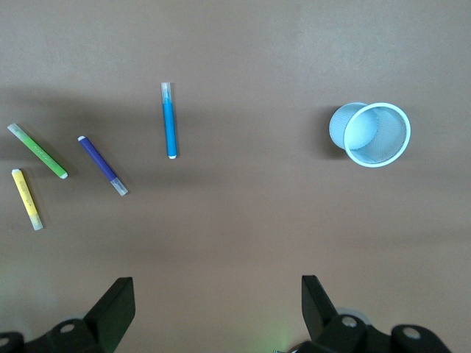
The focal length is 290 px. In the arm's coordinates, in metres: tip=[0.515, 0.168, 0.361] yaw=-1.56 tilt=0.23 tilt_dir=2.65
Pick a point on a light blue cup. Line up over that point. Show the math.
Light blue cup: pixel (373, 132)
Where the gripper would land: (251, 147)
Offset right in the image ≈ 0.205 m
Offset up in the image ≈ 0.031 m
Image right, in the arm's axes = (cos(yaw), sin(yaw)) = (cos(-1.56), sin(-1.56)) = (0.011, -1.000)
Image up, in the arm's axes = (-sin(yaw), cos(yaw)) = (1.000, 0.011)
Move = offset right · image right + offset up · image up = 0.205 · (0.011, -1.000) + 0.031 · (1.000, 0.011) = (0.033, -0.205) m
Goal = tip + move = (0.515, 0.168) + (0.033, -0.205) = (0.548, -0.037) m
Length of the move = √(0.033² + (-0.205)²) = 0.208 m
Lined up before the move (within 0.02 m)? 0.208 ≥ 0.02, so no
